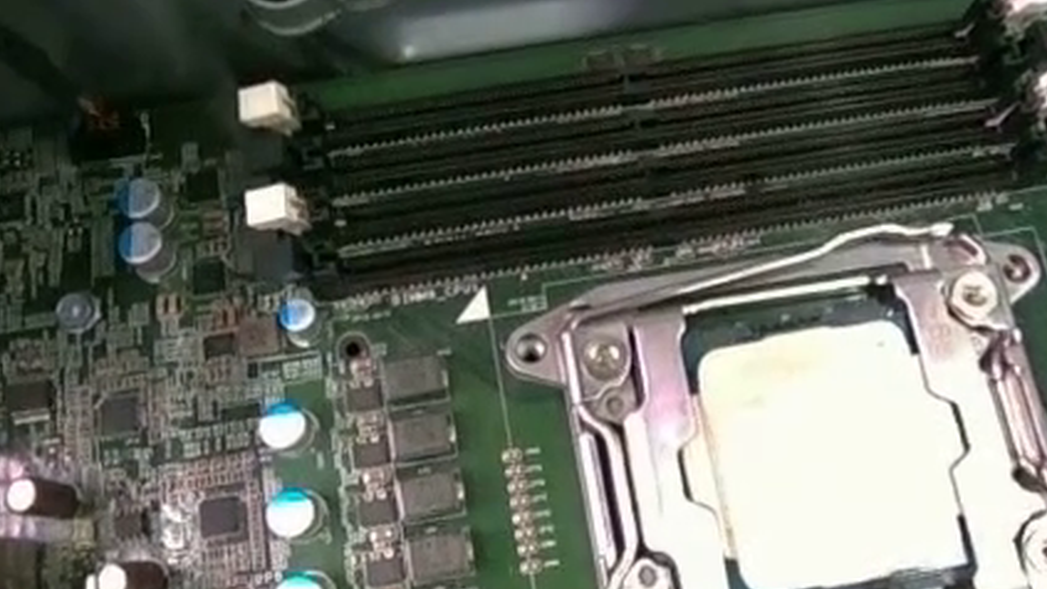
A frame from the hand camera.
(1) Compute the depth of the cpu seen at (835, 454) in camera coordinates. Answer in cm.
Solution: Depth: 17.1cm.
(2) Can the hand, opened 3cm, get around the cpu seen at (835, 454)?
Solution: Nope.
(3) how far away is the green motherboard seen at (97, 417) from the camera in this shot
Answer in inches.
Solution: Roughly 7.0in from the viewpoint.
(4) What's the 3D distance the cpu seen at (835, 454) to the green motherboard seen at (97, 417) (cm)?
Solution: Looks like 13.3cm.
